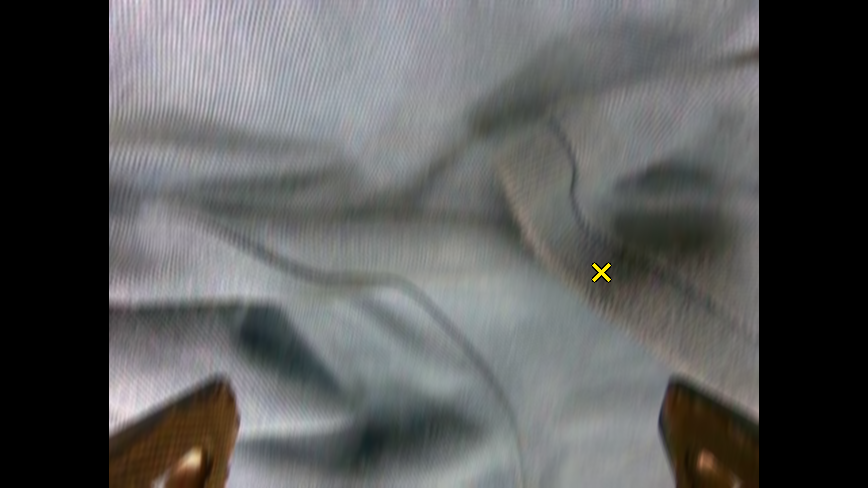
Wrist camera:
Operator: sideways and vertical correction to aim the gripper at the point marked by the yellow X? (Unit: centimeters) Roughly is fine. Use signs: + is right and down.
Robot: 4, -1
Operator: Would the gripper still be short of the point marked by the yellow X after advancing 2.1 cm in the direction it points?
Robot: yes
